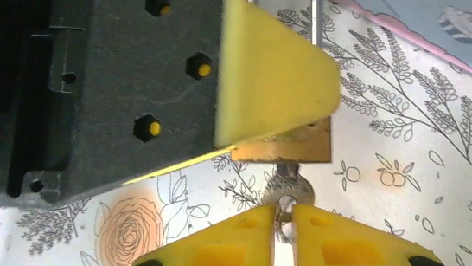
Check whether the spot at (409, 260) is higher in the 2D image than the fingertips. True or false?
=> false
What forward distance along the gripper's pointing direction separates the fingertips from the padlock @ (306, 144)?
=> about 1.0 centimeters
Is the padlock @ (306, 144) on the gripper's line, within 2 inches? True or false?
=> true
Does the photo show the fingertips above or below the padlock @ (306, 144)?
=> below
